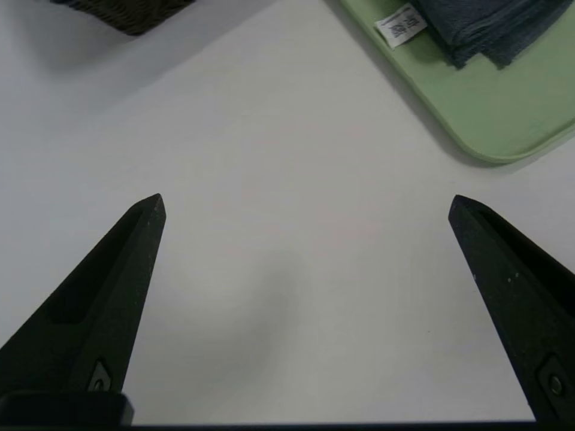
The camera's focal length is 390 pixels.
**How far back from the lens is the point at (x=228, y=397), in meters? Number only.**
0.265

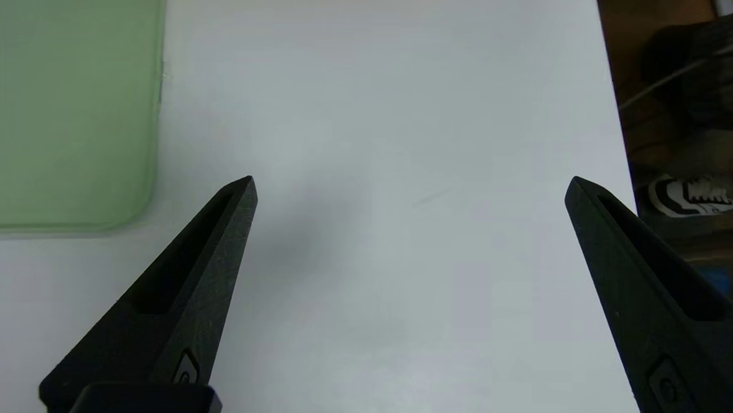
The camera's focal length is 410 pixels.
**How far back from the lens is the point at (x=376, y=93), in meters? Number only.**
0.346

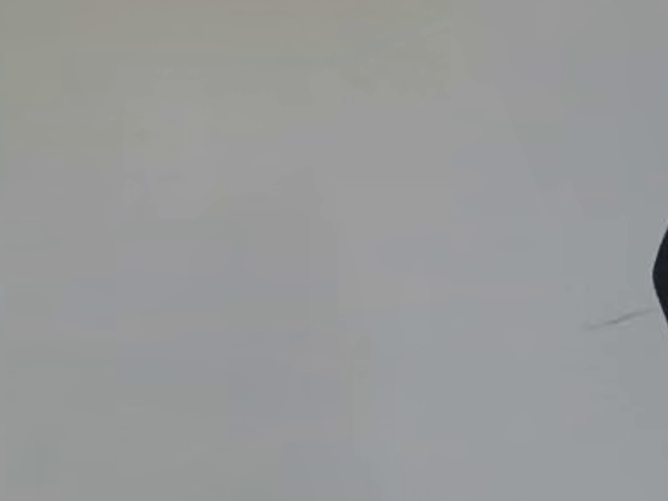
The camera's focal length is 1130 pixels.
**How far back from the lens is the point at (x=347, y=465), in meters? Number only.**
0.236

